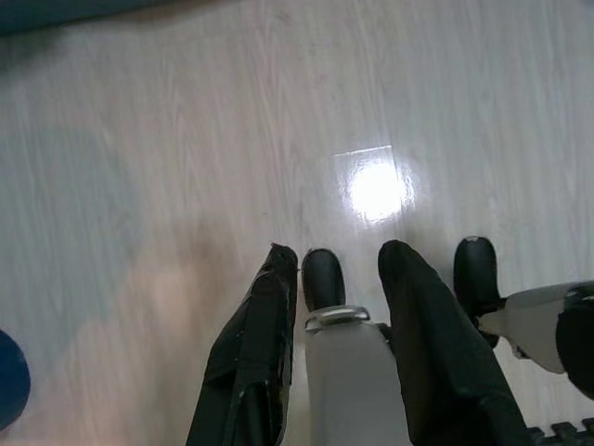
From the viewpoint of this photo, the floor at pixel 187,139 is 26 inches away.
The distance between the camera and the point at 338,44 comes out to 25 inches.
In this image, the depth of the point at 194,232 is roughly 26 inches.
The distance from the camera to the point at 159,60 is 25 inches.
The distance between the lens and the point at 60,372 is 26 inches.
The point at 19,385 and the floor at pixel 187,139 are 20 inches apart.
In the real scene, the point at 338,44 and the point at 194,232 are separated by 16 inches, point to point.
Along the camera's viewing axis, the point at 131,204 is 26 inches out.
